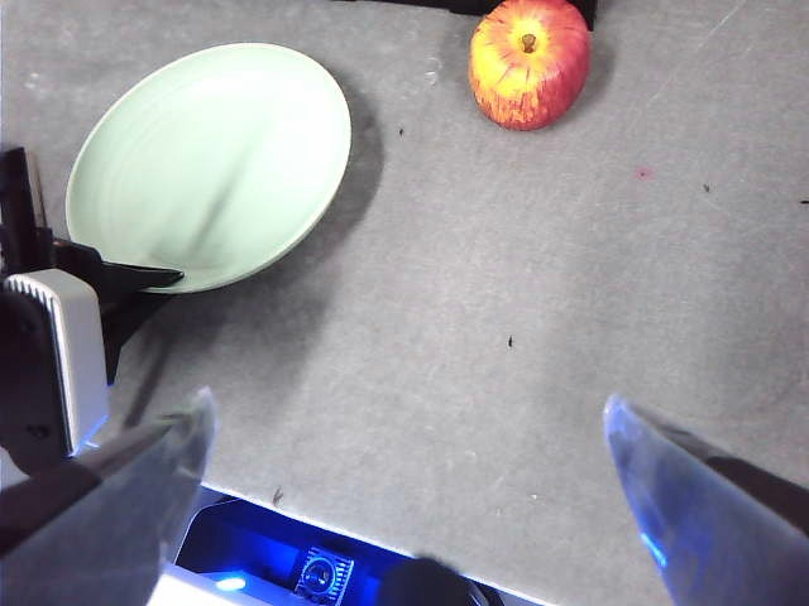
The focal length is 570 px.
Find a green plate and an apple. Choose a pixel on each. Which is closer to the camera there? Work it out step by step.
Green plate: at (207, 159), depth ≈ 41.4 cm
Apple: at (527, 62), depth ≈ 31.7 cm
Comparison: 31.7 < 41.4
Answer: apple
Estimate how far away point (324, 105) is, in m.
0.40
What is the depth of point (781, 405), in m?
0.30
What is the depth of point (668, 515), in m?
0.10
